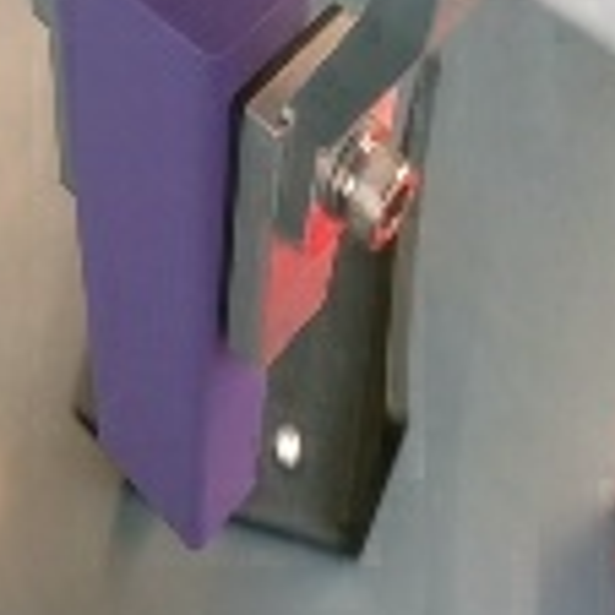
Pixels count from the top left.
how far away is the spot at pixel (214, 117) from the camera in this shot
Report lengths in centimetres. 12.5 cm
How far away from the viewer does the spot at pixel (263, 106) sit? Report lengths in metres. 0.123 m
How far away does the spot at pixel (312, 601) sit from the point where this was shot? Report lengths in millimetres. 302 mm
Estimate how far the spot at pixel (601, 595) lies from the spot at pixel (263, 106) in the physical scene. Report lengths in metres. 0.246 m
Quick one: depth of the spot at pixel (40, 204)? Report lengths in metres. 0.365 m
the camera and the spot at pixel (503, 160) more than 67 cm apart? no
